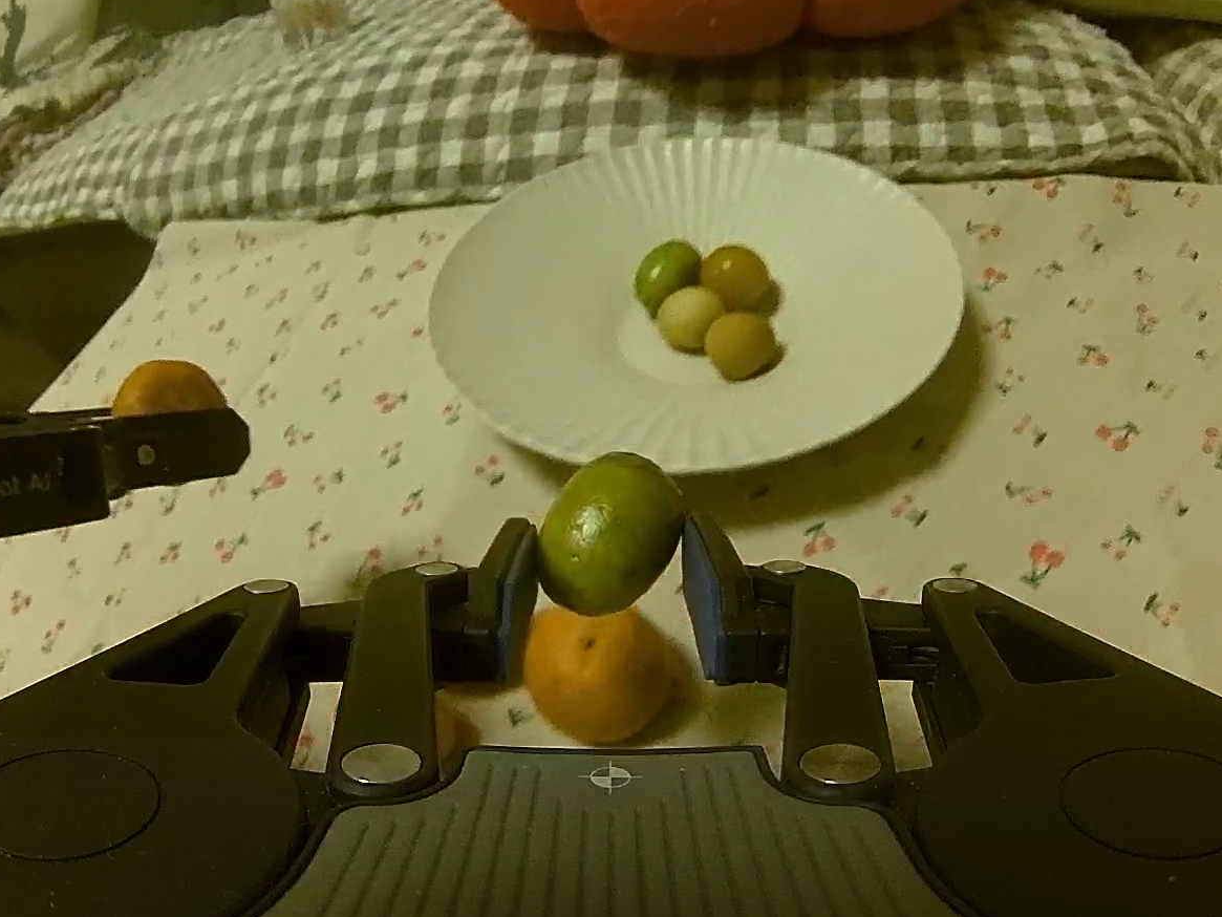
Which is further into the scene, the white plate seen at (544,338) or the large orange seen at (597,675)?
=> My answer is the white plate.
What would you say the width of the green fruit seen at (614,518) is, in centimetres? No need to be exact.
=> Around 2 centimetres, I'd say.
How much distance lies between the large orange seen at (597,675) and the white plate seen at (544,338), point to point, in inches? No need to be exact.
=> About 6 inches, straight-line.
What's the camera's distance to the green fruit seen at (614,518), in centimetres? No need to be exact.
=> That's 13 centimetres.
